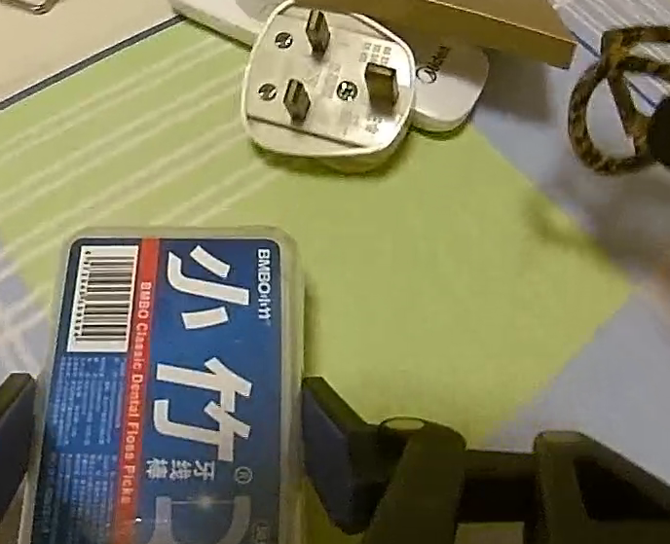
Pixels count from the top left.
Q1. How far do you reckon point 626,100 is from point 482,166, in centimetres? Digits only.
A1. 7.2

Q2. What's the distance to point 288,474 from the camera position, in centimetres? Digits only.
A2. 13.5

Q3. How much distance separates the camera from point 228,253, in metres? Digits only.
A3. 0.158

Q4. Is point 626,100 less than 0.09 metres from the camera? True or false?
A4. False

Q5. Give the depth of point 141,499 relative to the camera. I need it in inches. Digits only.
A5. 5.1

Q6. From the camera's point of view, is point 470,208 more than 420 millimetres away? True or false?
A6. False

